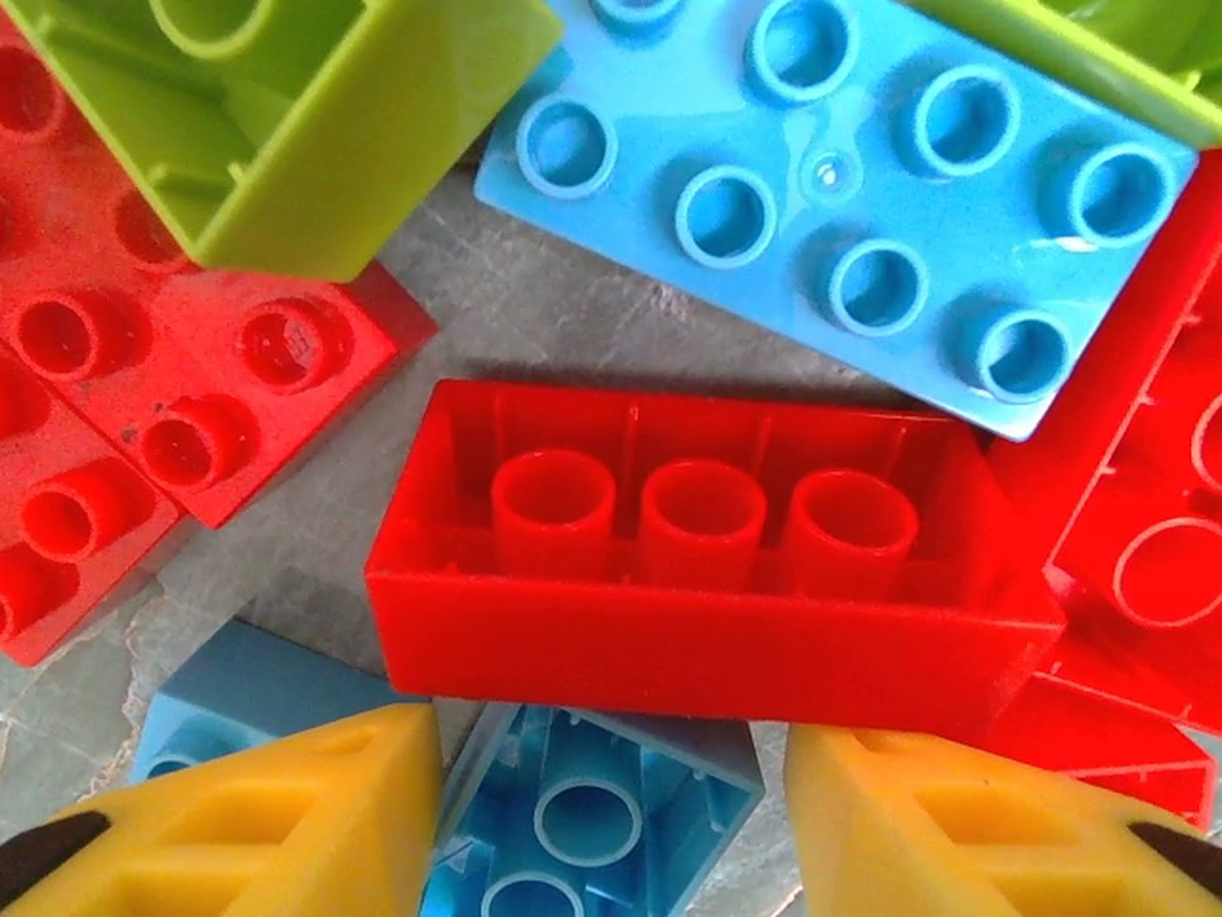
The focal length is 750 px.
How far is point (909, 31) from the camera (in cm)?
6.9
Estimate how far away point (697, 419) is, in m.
0.087
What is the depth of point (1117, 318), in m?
0.078
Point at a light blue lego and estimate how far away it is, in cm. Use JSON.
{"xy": [837, 170], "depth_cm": 7.1}
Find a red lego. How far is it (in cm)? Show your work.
Pixel: (587, 549)
Edges: (381, 531), (1045, 583)
Span in the image = √((1045 - 381)² + (583 - 531)²) = 666 px
Real span ≈ 6.1 cm
Depth = focal length · real span / span in the image = 750 · 6.1 / 666 = 6.9 cm
